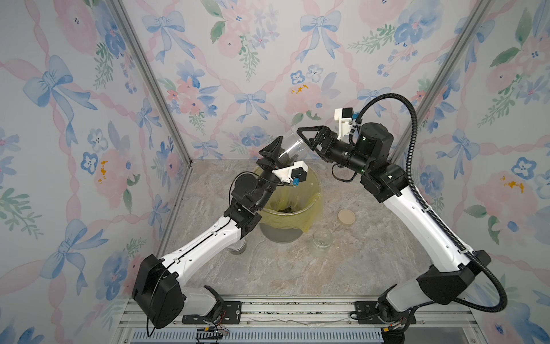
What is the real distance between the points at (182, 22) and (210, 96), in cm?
27.9
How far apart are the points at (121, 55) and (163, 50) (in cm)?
14.5
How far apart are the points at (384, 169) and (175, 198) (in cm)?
102.0
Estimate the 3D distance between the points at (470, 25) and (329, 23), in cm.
47.9
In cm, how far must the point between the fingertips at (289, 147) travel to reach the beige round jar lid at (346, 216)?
52.4
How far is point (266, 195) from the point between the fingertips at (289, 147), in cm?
16.6
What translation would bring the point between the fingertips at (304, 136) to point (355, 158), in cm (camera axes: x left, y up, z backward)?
-11.4, -7.8, 9.7
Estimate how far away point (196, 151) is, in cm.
122.6
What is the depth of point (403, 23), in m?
0.768
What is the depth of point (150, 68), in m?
0.869
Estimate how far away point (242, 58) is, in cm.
85.4
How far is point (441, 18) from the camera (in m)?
0.748
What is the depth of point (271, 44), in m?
0.818
